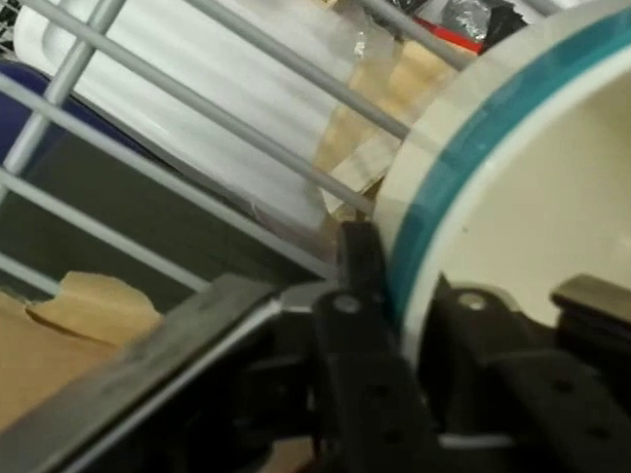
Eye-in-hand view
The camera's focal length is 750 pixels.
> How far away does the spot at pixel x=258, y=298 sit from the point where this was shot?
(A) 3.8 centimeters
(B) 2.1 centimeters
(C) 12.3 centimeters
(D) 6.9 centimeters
(C) 12.3 centimeters
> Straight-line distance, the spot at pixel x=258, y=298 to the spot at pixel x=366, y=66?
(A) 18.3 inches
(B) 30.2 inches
(A) 18.3 inches
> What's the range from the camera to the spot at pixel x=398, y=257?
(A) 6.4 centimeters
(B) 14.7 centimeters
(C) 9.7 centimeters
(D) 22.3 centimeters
(B) 14.7 centimeters
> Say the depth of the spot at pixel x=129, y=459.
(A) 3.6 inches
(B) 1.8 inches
(A) 3.6 inches
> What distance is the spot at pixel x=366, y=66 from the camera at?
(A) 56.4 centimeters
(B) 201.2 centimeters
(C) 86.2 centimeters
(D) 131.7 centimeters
(A) 56.4 centimeters
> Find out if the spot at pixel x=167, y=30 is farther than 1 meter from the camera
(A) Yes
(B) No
(B) No
